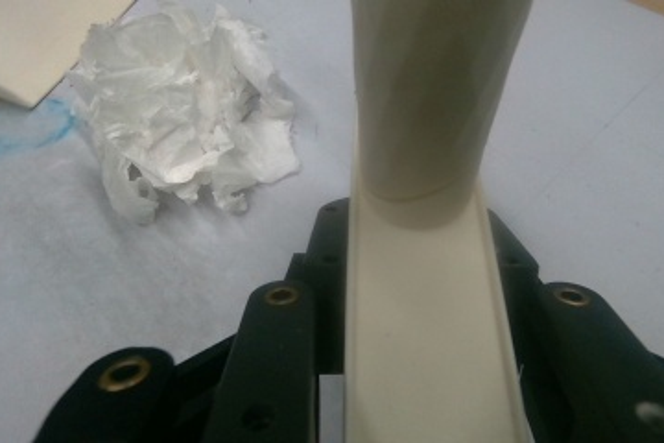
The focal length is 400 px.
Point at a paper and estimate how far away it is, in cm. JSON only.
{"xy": [187, 111], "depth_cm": 17.5}
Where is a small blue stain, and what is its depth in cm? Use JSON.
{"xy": [15, 128], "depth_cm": 21.2}
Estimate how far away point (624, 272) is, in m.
0.175
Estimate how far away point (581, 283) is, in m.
0.171
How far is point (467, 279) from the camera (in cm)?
7.9
